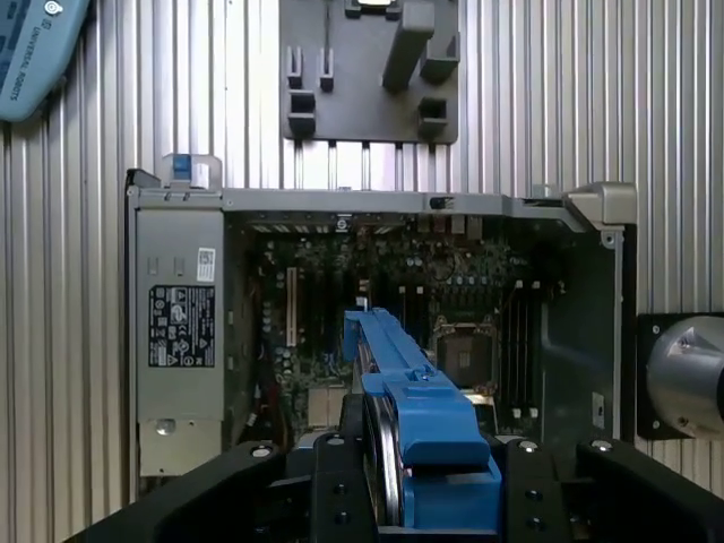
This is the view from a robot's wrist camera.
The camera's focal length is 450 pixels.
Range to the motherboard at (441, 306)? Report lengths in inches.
~20 in.

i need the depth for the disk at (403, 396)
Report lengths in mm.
~128 mm.

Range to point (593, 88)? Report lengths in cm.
~55 cm.

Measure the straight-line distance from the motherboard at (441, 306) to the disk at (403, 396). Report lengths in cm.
~40 cm.

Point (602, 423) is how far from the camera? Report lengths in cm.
~41 cm.

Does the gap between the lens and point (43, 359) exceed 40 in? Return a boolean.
False

